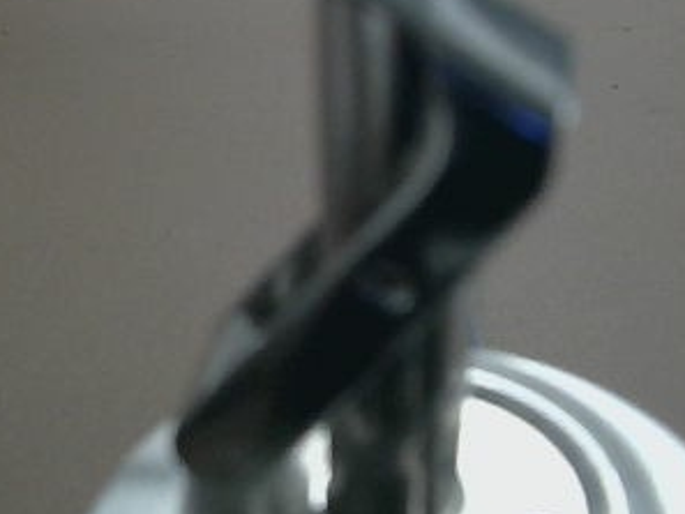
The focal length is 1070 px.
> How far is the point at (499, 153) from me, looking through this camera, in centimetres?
11.5 cm
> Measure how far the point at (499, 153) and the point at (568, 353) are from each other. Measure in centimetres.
23.7 cm
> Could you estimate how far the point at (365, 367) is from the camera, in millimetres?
125 mm
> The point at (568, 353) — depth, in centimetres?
34.2 cm
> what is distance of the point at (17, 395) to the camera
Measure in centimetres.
32.3 cm
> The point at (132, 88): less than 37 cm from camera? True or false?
False
